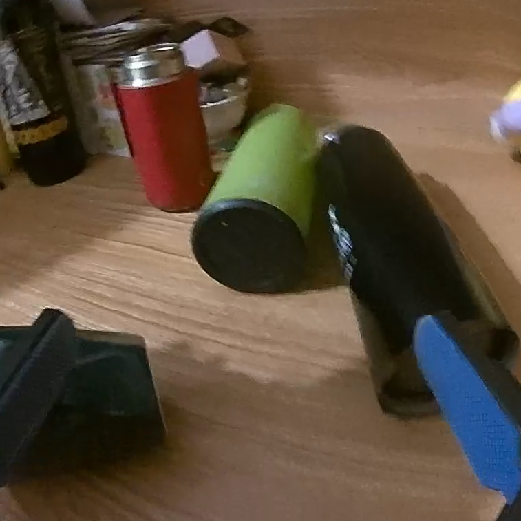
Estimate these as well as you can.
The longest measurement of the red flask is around 5 inches.
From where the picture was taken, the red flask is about 12 inches away.
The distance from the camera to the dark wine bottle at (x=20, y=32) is 14 inches.
